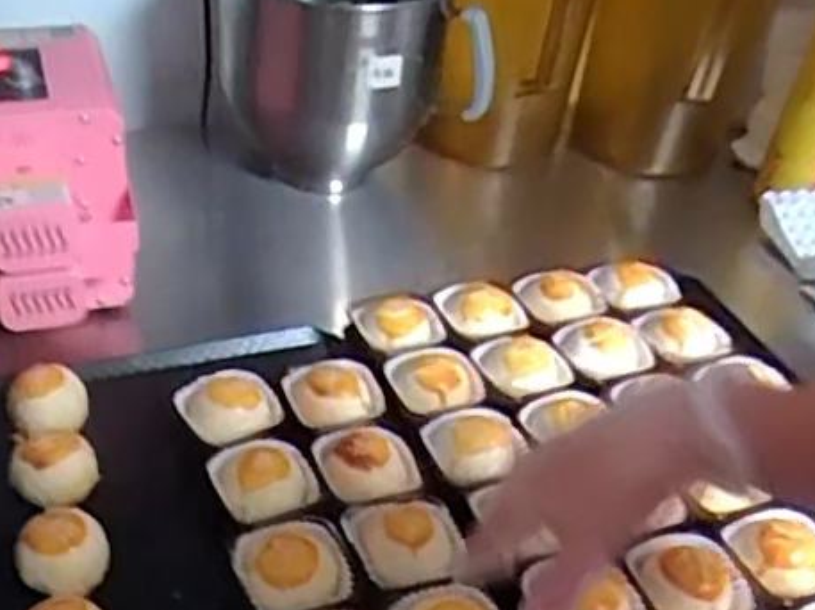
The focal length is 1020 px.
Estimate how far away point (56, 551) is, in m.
0.63
